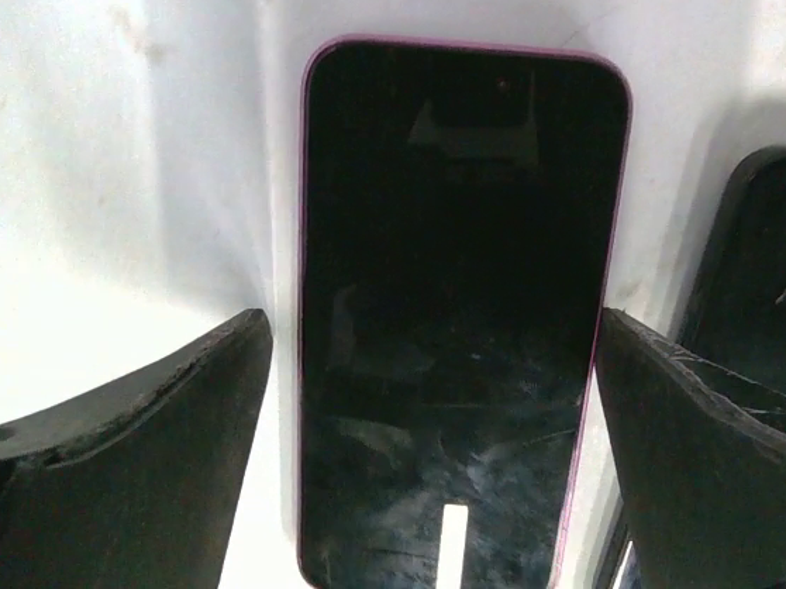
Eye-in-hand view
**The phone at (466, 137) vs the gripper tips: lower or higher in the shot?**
higher

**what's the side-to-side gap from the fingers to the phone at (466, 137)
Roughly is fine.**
9 millimeters to the right

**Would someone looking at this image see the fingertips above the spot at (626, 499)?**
yes

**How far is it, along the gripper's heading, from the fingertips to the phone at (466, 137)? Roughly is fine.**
25 millimeters

